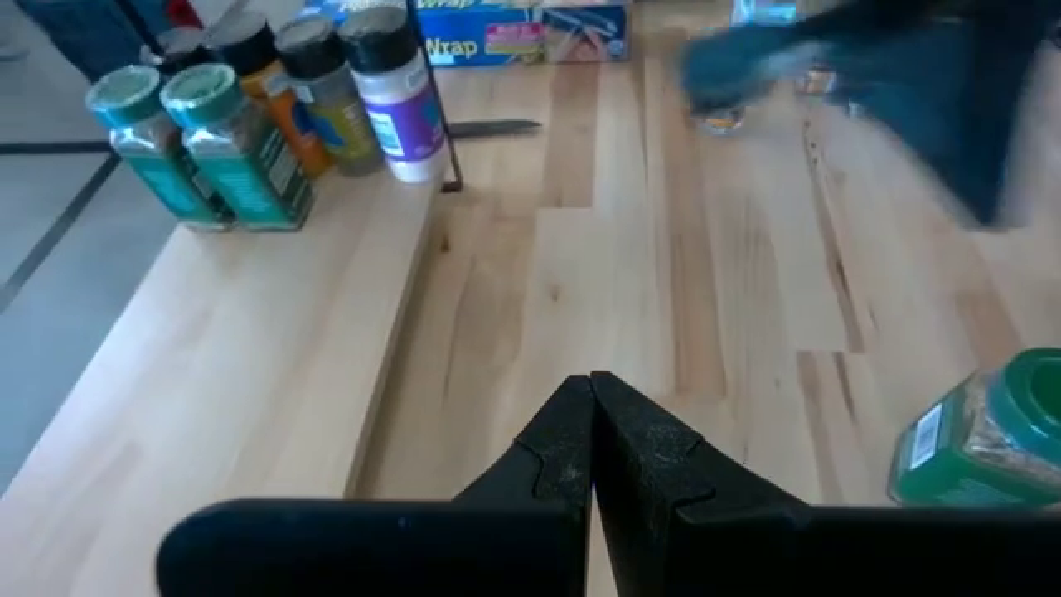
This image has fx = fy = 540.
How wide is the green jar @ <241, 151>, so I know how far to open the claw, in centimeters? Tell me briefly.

The physical width of the green jar @ <241, 151> comes out to 5.3cm.

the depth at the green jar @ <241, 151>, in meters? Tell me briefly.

Along the camera's viewing axis, the green jar @ <241, 151> is 0.326m out.

